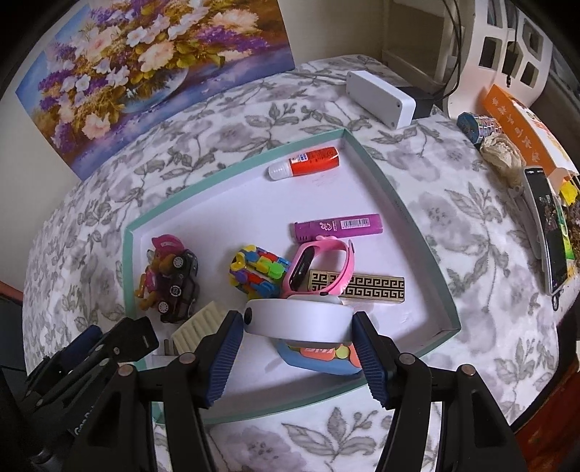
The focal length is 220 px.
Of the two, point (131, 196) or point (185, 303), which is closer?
point (185, 303)

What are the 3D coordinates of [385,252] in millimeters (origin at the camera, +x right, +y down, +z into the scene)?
(84, -3, 192)

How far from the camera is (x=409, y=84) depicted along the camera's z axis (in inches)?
11.15

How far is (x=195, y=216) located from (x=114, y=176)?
0.279 meters

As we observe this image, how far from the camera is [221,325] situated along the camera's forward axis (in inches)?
3.76

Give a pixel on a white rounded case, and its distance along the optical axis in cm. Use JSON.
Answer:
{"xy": [297, 321], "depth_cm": 10.0}

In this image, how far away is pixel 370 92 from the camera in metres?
0.233

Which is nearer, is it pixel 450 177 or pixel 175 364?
pixel 175 364

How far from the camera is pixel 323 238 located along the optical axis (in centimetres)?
18.5

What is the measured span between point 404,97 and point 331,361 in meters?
0.302

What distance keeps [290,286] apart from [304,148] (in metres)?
0.151

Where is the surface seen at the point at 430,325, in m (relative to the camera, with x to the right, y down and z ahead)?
(0.121, 0.061, 0.164)

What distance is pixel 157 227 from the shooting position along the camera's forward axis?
0.243 m

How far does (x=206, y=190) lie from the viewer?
0.229 m

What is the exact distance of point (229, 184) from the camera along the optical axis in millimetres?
235

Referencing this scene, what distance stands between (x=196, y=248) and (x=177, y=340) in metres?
0.107

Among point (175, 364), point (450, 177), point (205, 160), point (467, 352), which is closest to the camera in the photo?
point (175, 364)

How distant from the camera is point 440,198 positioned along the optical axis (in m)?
0.202
